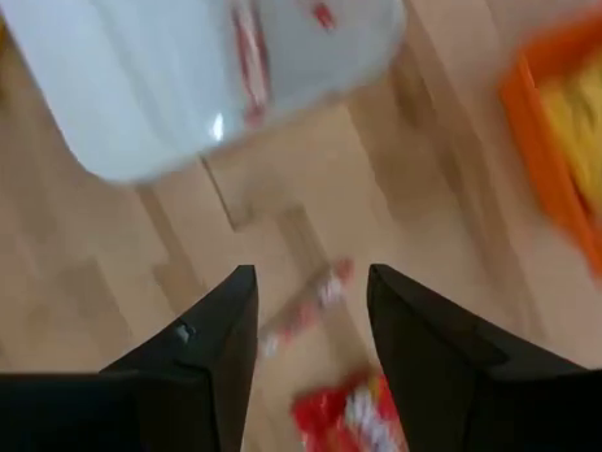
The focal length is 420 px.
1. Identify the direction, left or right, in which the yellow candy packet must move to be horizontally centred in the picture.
left
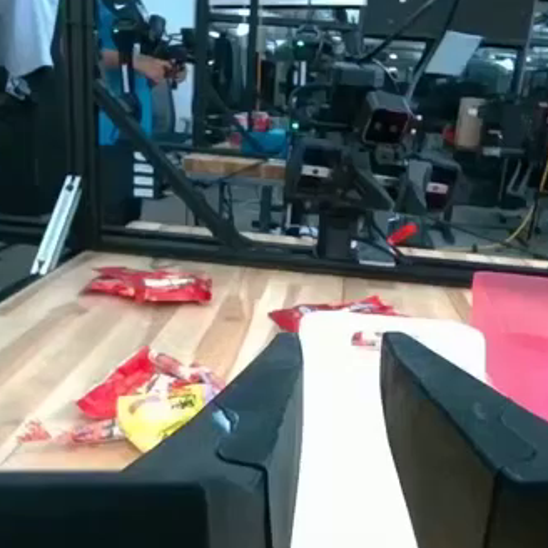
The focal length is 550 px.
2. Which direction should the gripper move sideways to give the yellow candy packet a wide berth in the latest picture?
right
